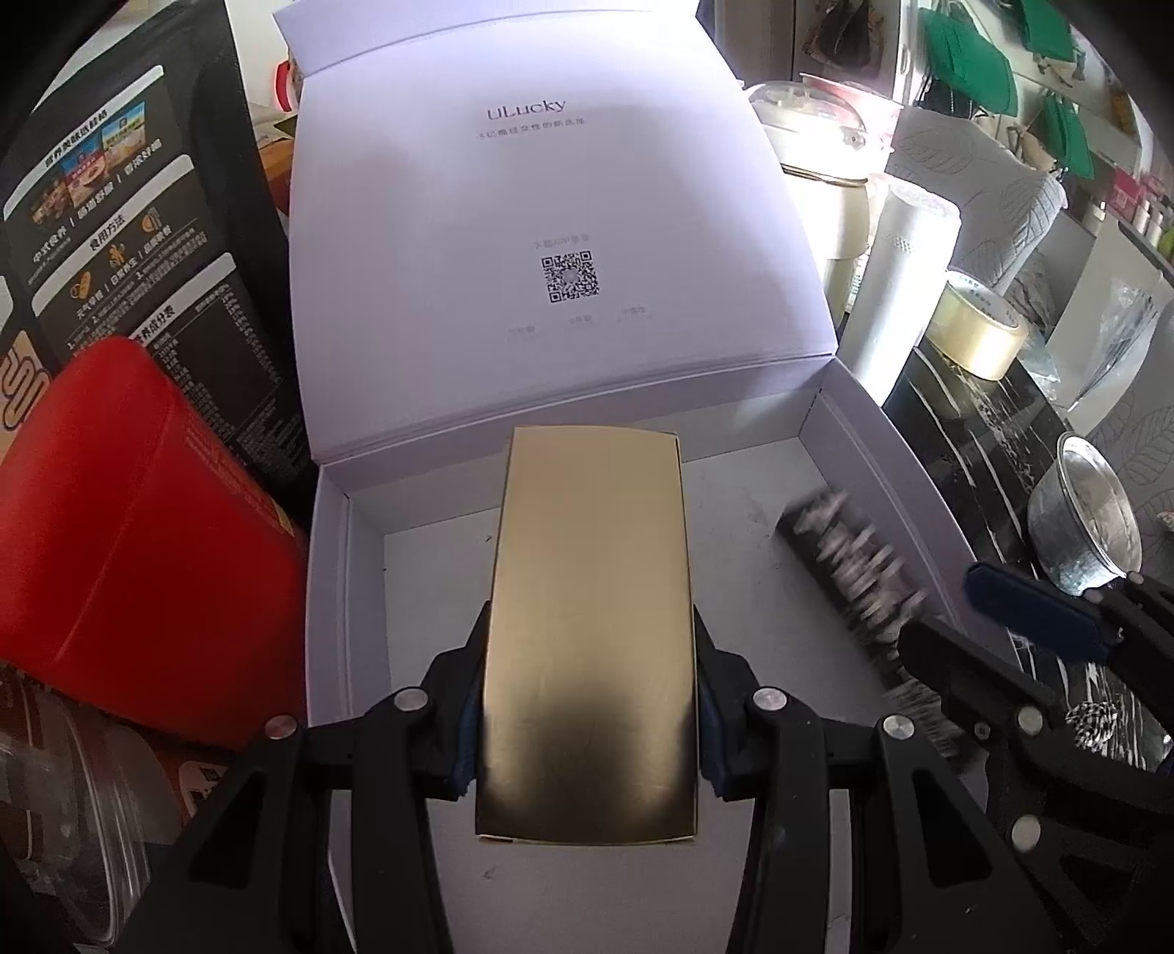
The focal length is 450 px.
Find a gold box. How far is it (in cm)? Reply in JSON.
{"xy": [588, 730], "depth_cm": 8.0}
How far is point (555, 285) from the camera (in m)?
0.152
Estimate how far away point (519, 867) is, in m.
0.119
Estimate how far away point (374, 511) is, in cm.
18.0
